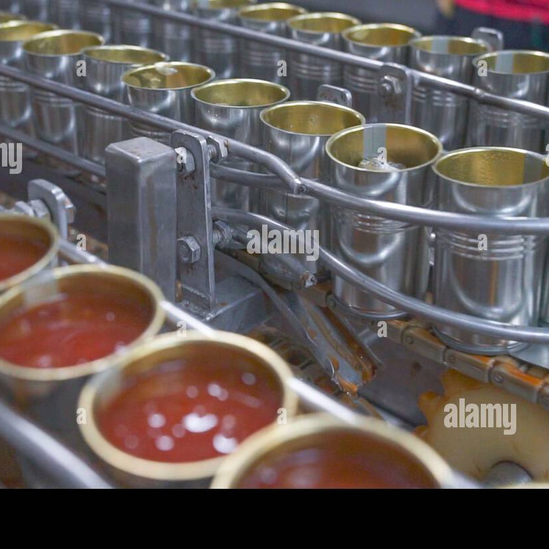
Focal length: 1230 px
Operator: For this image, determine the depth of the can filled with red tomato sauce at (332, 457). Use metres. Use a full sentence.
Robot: The can filled with red tomato sauce at (332, 457) lies at roughly 0.319 m from the camera.
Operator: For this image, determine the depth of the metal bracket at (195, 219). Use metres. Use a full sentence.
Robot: The metal bracket at (195, 219) lies at roughly 0.493 m from the camera.
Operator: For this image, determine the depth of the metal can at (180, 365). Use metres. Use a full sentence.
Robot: The metal can at (180, 365) lies at roughly 0.344 m from the camera.
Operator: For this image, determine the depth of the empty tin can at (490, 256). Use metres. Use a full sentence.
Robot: The empty tin can at (490, 256) lies at roughly 0.447 m from the camera.
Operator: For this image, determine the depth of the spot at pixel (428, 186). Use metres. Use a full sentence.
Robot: The spot at pixel (428, 186) lies at roughly 0.471 m from the camera.
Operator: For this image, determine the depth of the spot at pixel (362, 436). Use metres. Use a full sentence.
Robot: The spot at pixel (362, 436) lies at roughly 0.317 m from the camera.
